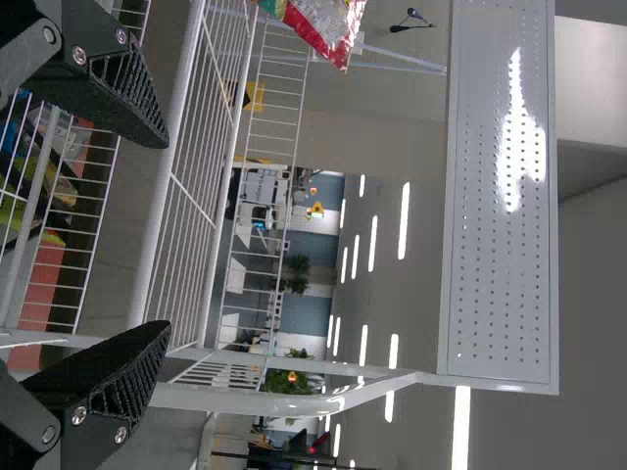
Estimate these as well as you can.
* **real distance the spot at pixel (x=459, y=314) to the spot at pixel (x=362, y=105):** 1.35 meters.
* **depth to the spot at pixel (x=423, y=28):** 1.83 meters.
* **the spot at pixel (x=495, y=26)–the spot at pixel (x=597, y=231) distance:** 1.95 meters.
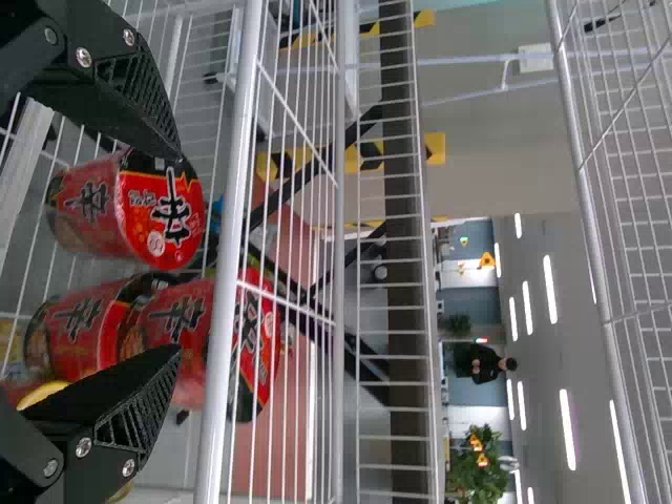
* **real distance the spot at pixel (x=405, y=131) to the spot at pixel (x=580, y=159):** 0.21 meters.
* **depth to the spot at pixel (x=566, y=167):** 1.70 meters.
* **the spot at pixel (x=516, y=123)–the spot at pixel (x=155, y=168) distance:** 1.44 meters.
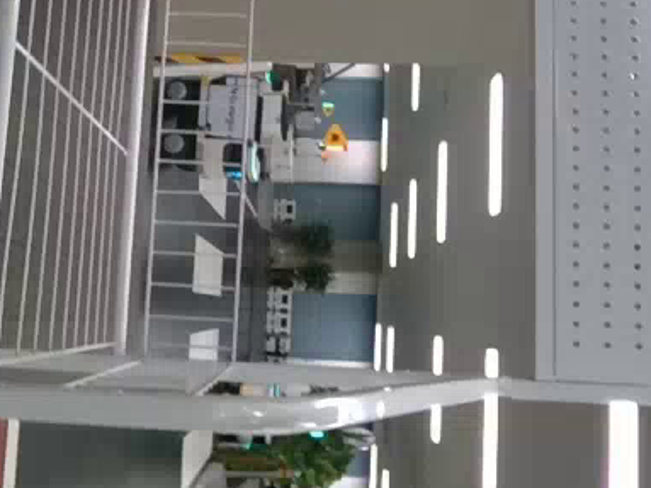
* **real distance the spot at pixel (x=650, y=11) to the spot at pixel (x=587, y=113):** 0.11 meters.
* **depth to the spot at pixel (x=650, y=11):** 0.60 meters.
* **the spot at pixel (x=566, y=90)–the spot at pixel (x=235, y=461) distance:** 7.91 meters.
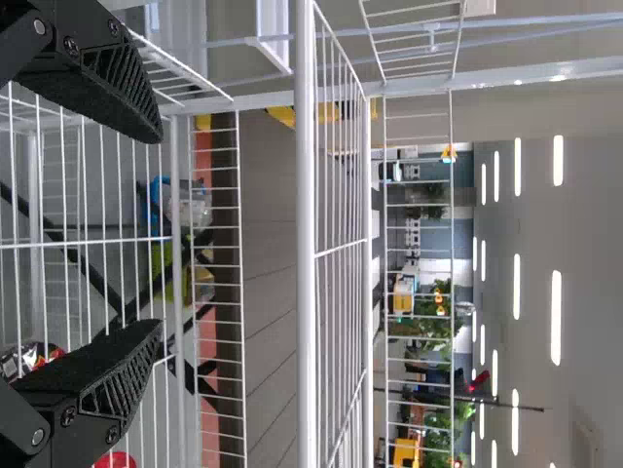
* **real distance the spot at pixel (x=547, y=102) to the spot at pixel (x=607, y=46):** 0.23 meters.
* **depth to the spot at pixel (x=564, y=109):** 1.47 meters.
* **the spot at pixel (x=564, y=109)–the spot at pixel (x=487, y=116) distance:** 0.28 meters.
